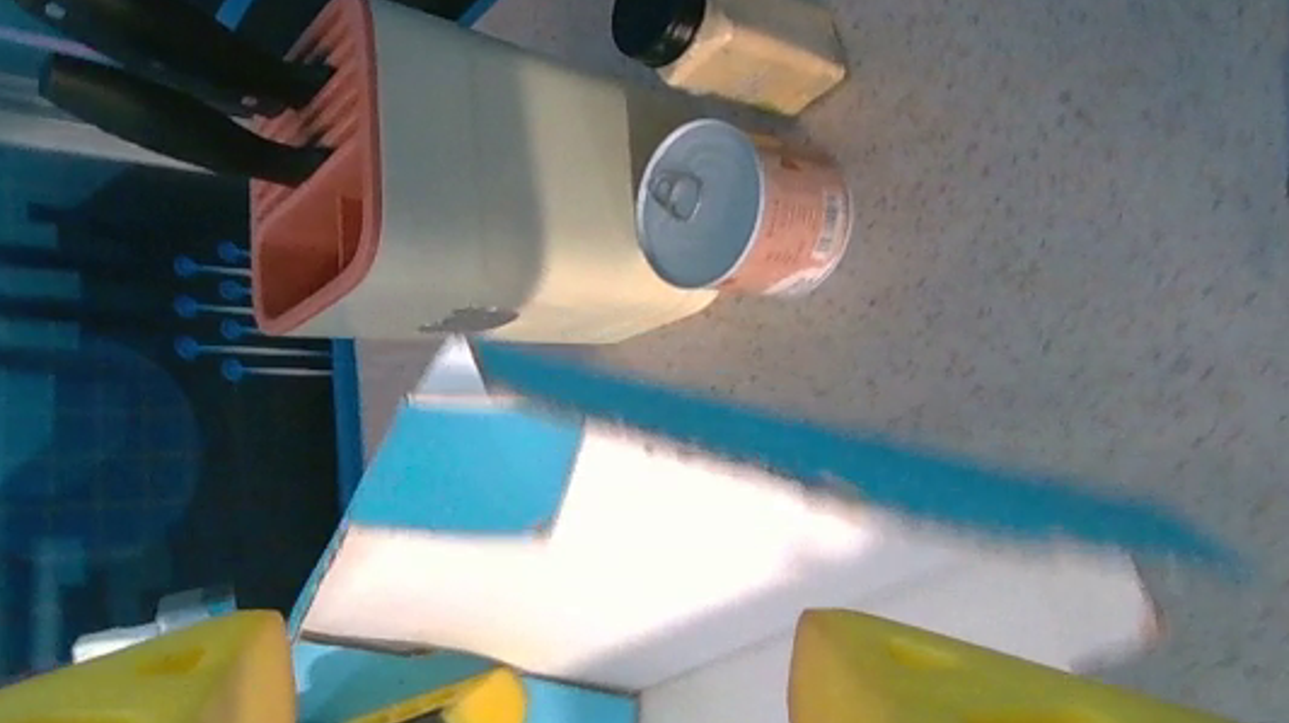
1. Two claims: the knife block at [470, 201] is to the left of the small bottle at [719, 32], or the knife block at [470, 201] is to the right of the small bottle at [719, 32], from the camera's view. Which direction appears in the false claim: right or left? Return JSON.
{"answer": "right"}
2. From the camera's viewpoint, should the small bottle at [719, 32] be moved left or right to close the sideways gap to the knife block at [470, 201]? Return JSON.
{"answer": "left"}
